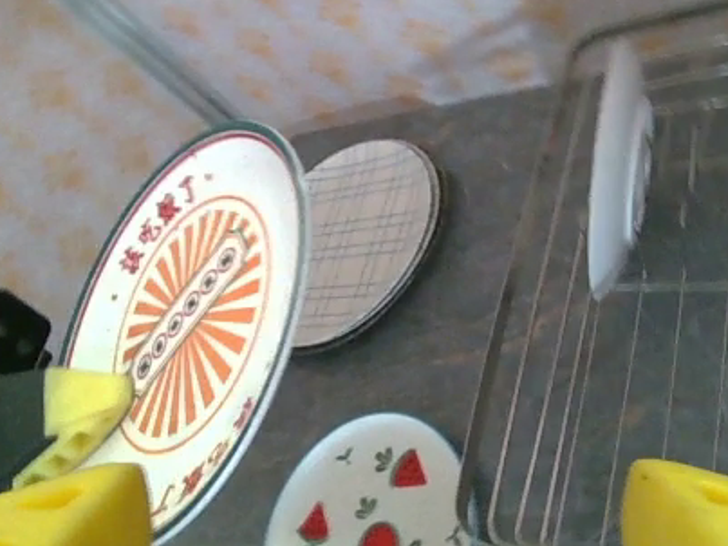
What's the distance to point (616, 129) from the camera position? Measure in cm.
42.7 centimetres

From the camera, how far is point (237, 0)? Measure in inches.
30.6 inches

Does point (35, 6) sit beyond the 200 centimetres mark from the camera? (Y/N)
N

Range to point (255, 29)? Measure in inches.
31.9 inches

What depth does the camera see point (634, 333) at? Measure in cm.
52.6 centimetres

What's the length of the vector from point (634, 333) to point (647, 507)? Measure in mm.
470 millimetres

